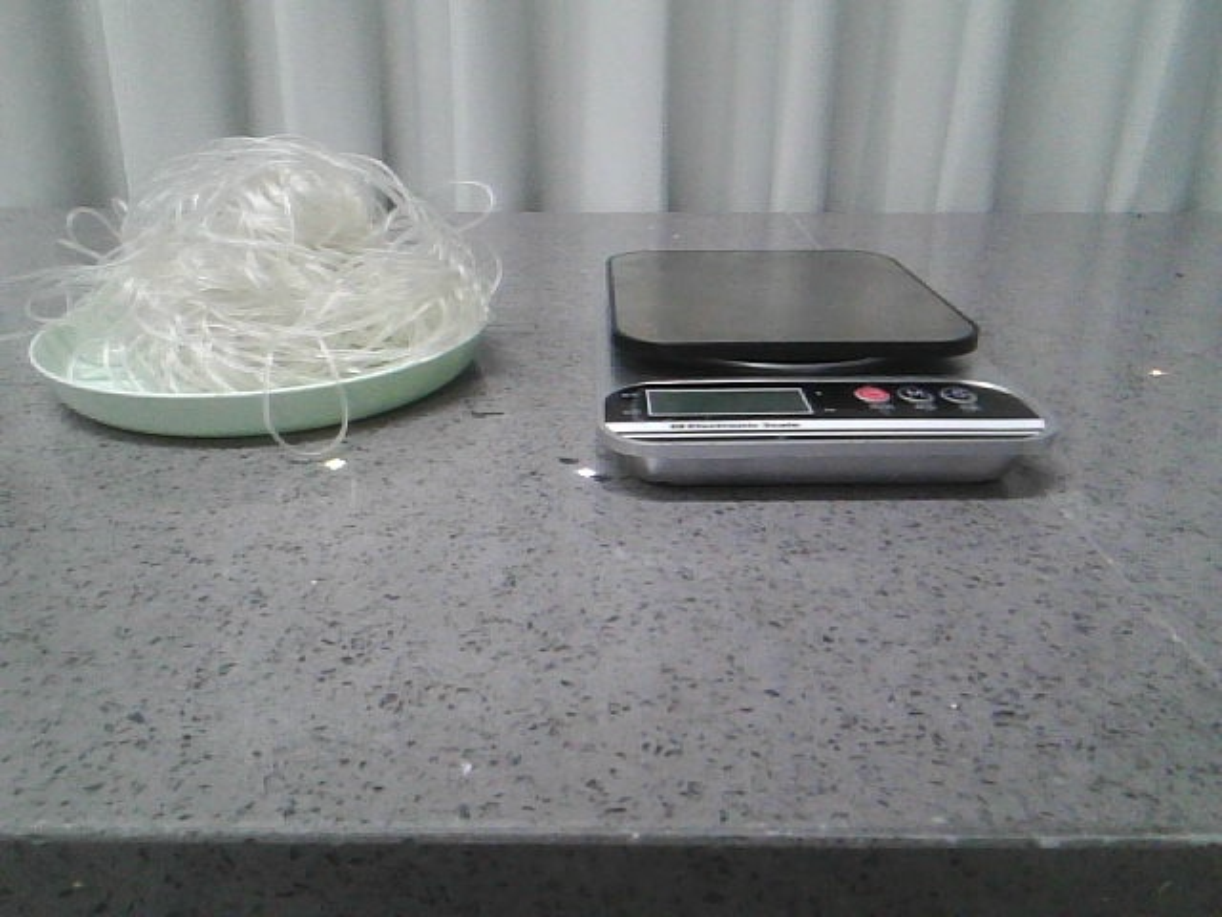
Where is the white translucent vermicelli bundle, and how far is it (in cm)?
(260, 264), 34.3 cm
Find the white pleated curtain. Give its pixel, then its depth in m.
(564, 107), 0.804 m
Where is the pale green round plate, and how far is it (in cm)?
(218, 379), 34.4 cm
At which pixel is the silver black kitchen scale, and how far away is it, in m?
(778, 367), 0.343 m
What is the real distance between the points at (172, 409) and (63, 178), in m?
0.603
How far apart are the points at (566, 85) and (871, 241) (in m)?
0.298
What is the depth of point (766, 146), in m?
0.783
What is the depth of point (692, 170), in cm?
82.5
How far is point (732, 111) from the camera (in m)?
0.803
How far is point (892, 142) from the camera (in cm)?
80.6
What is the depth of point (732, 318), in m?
0.852
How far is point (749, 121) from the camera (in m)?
0.798
